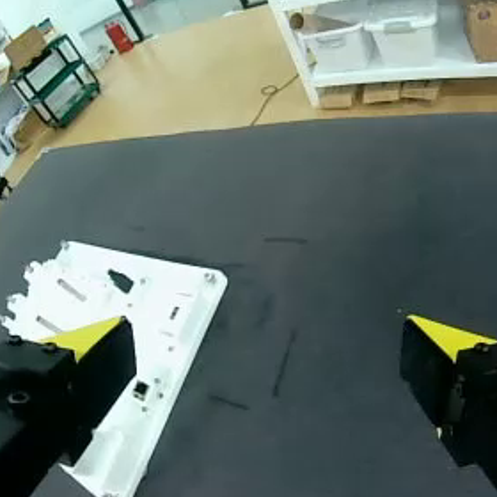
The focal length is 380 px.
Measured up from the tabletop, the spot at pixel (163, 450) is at 0 mm.
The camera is 275 mm above the tabletop.
